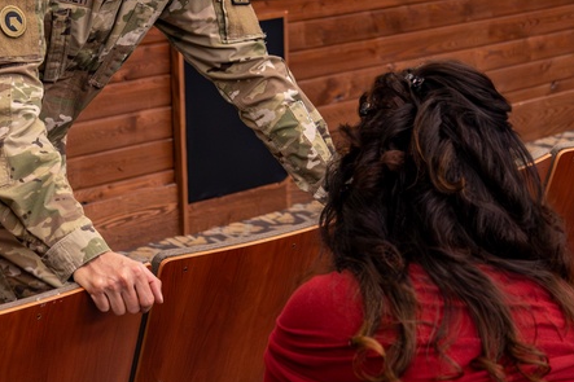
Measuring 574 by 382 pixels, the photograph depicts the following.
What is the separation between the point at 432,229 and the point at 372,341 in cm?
15

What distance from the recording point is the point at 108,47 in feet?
7.02

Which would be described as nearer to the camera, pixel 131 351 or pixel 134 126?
pixel 131 351

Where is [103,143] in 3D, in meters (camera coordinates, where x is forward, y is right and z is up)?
(3.93, -0.56, 0.15)

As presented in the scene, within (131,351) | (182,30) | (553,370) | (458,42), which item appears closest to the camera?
(553,370)

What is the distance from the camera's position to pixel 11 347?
1.53 meters

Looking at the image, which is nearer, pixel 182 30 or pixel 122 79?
pixel 182 30

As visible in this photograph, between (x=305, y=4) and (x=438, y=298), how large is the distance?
10.6ft

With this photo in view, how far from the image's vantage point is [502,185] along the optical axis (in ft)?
4.42

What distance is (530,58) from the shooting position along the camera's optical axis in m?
5.26

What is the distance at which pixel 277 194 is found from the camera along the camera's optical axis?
4.43m

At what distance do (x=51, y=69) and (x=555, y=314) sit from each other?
106 centimetres

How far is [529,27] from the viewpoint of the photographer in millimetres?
5240

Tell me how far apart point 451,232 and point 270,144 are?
2.74 ft

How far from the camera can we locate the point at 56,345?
5.20 feet

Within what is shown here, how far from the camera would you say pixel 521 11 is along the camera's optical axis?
5.21 meters

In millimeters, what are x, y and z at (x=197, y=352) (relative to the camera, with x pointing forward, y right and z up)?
(1830, -125, -227)

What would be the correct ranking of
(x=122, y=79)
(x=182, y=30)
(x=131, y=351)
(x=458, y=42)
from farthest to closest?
(x=458, y=42), (x=122, y=79), (x=182, y=30), (x=131, y=351)

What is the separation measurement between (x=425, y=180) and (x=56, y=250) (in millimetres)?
574

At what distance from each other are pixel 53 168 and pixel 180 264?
0.75ft

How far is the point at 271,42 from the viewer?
4.25 metres

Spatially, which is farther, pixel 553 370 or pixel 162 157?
pixel 162 157

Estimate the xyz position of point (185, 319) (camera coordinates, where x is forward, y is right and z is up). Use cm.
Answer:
(177, -14, -17)
